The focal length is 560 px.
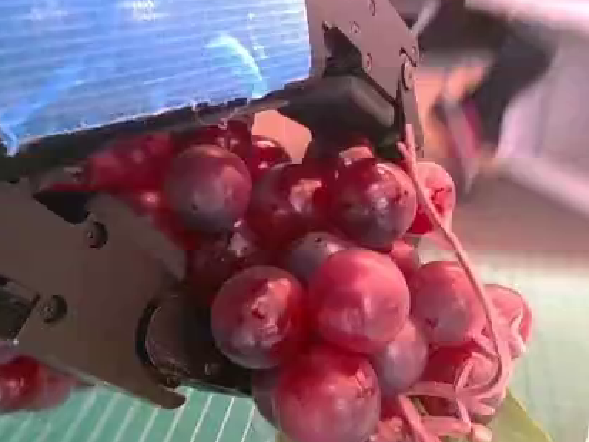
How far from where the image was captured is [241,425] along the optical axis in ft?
0.735

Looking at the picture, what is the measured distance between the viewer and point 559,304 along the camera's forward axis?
0.292 meters

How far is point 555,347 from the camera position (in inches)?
10.37

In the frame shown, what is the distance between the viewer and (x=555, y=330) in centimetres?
27.4

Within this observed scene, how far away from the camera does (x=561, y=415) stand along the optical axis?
22.9 centimetres

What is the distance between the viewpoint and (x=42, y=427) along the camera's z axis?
22.3cm
